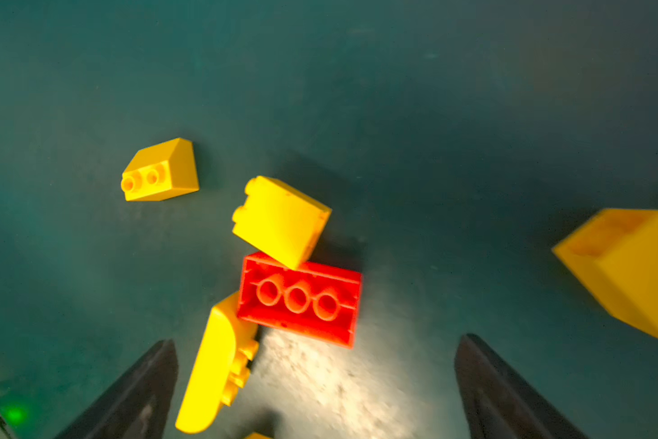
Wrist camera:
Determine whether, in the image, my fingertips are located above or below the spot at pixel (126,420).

above

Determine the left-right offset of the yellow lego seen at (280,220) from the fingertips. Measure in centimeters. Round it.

left by 1 cm

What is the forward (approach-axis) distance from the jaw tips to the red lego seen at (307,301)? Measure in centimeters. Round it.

5 cm

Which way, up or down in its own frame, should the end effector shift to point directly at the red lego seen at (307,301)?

down

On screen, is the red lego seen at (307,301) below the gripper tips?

no

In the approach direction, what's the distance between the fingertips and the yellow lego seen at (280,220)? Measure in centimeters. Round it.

7 cm

